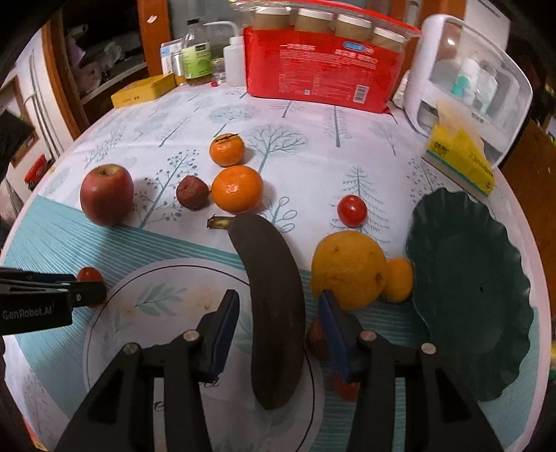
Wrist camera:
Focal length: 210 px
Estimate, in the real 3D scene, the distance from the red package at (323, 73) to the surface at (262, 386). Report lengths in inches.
16 inches.

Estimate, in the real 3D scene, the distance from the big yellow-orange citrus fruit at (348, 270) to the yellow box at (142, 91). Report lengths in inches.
24 inches.

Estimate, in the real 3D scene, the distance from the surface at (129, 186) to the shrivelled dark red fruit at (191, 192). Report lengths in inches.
3 inches.

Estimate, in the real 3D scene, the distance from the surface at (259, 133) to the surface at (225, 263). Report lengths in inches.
8 inches.

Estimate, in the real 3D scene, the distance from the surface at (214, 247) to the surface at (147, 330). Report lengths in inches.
4 inches.

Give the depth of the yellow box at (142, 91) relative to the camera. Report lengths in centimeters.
36 centimeters.

